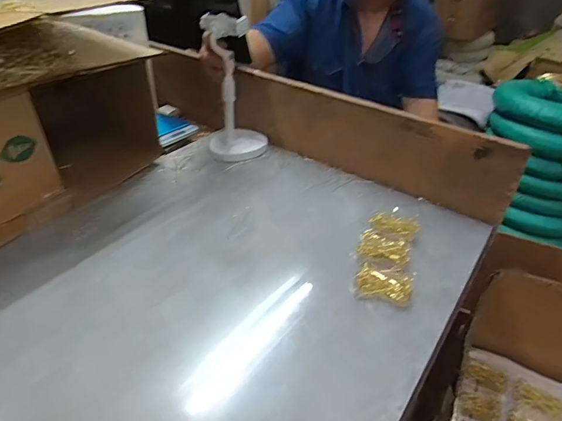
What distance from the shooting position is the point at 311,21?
120.6 cm

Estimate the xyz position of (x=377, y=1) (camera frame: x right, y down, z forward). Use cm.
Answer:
(28.1, -61.1, 116.2)

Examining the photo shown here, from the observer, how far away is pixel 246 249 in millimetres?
607

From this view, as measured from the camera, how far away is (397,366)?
0.45m

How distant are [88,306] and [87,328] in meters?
0.03

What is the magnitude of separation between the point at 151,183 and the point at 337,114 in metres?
0.37

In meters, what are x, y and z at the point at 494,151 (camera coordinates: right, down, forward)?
(0.327, -0.090, 0.608)

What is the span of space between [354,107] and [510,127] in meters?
1.30

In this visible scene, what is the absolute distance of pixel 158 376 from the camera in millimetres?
432

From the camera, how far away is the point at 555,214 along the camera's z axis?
158.4cm

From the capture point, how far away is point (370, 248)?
1.918ft

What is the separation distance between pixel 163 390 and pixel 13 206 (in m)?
0.41

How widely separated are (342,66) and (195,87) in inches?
21.25

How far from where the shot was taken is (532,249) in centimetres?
115.0

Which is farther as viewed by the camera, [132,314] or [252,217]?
[252,217]

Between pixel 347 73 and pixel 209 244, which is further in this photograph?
pixel 347 73

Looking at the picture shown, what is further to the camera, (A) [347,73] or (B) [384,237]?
(A) [347,73]

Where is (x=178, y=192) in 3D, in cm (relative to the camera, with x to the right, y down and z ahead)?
(-18.1, -3.3, 71.1)

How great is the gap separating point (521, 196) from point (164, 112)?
137.6 centimetres

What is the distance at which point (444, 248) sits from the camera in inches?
23.79

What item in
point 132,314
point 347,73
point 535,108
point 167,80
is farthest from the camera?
point 535,108

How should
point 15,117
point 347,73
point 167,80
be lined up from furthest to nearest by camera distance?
point 347,73 → point 167,80 → point 15,117

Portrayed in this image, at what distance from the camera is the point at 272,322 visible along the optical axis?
487 millimetres
